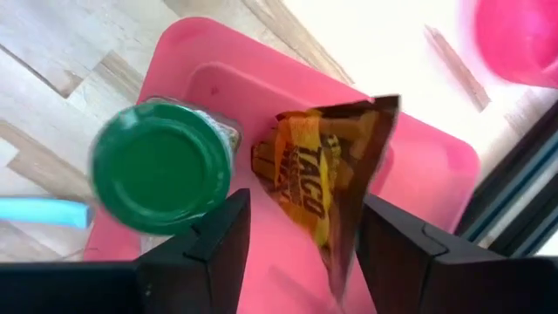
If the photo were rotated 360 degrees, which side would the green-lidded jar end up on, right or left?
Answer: Left.
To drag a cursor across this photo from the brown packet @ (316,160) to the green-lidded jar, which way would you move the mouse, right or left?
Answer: Left.
